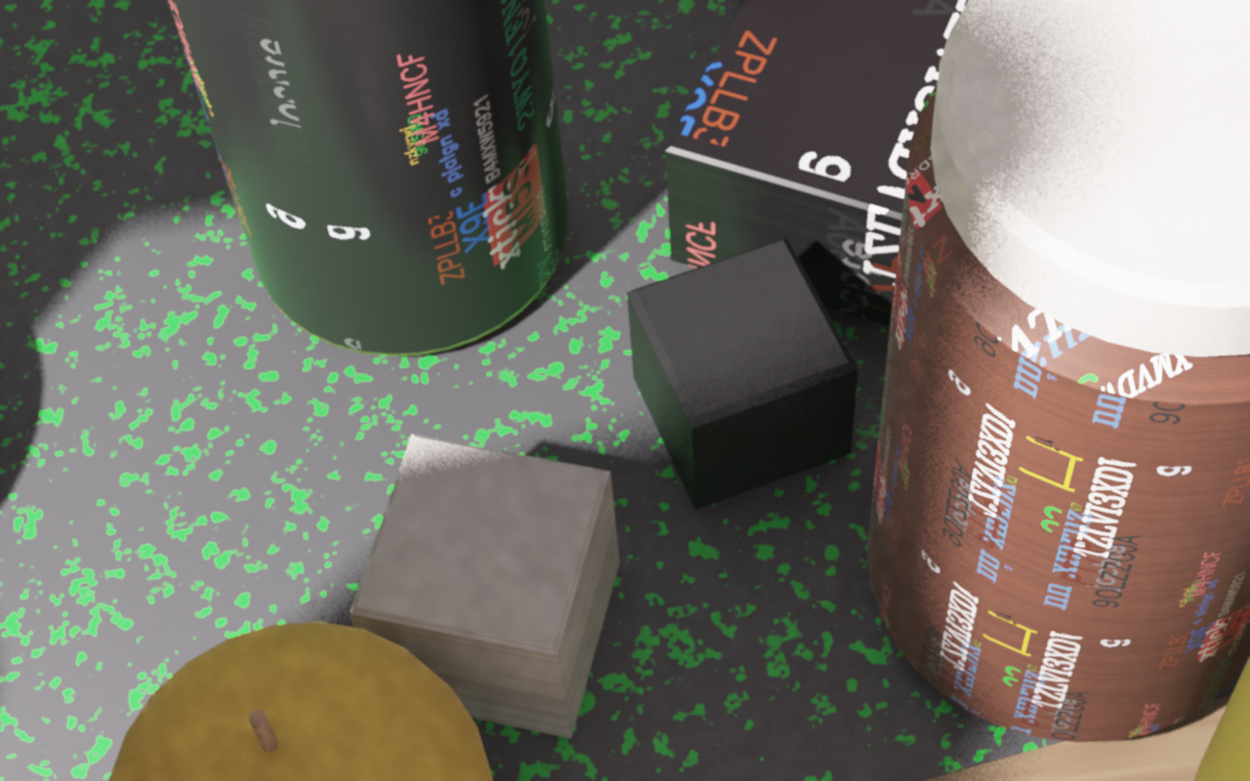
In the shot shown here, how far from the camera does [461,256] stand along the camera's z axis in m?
0.402

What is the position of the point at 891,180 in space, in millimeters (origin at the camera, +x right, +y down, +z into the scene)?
(50, -40, 401)

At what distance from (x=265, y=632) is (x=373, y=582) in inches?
0.96

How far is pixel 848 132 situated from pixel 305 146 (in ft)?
0.347

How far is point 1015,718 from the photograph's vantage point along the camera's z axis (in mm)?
369

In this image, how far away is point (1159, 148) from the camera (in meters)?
0.275

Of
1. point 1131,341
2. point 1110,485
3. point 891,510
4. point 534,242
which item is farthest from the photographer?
point 534,242

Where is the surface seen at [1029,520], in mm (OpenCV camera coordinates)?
(60, 19, 314)

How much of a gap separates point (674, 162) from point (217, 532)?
0.372 ft

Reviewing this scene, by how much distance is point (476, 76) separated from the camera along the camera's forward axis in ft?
1.202

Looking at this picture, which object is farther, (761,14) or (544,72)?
(761,14)

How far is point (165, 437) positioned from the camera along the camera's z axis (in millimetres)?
421

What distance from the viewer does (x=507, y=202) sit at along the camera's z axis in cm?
39.9

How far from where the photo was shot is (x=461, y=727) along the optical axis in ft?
1.114

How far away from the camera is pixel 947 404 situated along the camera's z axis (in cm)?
30.9

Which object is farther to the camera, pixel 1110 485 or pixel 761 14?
pixel 761 14

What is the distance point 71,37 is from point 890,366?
0.768 feet
